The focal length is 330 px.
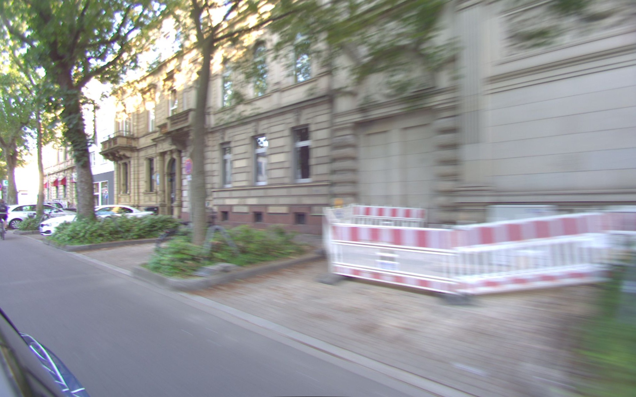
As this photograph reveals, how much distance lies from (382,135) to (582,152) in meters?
5.13

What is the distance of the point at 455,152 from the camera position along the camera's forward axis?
871cm

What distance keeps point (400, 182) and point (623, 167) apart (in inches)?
197

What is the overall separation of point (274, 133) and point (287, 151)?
43.0 inches

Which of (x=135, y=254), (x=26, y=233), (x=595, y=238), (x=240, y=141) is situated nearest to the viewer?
(x=595, y=238)

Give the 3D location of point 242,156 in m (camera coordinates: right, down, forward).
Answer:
(-3.19, -1.78, 14.91)

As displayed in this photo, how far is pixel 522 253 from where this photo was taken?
464 centimetres

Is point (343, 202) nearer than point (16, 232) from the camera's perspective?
Yes

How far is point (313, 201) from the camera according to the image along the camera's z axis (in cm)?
1208

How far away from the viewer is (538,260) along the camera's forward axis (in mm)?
4675

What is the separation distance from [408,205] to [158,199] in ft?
52.1

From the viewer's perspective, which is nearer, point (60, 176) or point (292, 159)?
point (292, 159)

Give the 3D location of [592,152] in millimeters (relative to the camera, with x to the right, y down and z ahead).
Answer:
(5873, -915, 6936)

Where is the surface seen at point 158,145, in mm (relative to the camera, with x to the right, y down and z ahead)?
(-9363, -3097, 20073)

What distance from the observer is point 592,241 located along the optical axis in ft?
15.5

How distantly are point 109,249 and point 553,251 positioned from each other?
11.4 m

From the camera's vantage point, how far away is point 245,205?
14.8 metres

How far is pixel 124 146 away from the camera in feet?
74.9

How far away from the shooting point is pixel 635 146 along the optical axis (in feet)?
21.4

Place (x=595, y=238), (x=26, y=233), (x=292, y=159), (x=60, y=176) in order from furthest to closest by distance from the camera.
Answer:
(x=60, y=176), (x=26, y=233), (x=292, y=159), (x=595, y=238)

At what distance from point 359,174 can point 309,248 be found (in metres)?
3.64

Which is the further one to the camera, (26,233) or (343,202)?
(26,233)

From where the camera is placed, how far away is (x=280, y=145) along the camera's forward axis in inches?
524
